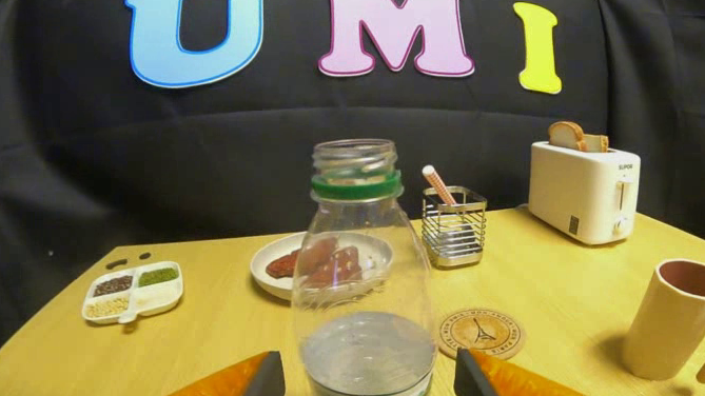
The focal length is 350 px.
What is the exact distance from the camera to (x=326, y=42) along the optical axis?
0.622m

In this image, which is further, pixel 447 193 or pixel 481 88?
pixel 481 88

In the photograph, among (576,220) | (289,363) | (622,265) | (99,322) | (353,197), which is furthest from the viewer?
(576,220)

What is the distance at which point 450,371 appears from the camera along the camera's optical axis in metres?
0.242

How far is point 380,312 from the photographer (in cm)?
11.6

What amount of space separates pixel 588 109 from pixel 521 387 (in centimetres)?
110.6

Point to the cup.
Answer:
(677,319)

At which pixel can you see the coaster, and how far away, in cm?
(480, 333), 28.9 cm

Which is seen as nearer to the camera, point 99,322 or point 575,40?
point 99,322

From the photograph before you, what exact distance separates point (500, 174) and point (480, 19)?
449 millimetres

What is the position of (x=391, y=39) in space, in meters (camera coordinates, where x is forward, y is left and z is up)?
(0.649, -0.076, 0.382)

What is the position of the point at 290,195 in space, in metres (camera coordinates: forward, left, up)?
(0.672, 0.122, 0.007)

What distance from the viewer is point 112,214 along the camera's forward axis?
2.000 ft

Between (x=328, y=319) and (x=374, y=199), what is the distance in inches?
2.05

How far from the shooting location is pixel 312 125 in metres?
0.650

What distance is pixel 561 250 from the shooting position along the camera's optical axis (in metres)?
0.463

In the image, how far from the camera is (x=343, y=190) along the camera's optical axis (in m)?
0.117

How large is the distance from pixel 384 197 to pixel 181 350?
31.2cm

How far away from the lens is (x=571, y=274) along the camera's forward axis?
0.385 m

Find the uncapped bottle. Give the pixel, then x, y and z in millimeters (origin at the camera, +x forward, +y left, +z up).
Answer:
(366, 319), at (116, -4, -49)
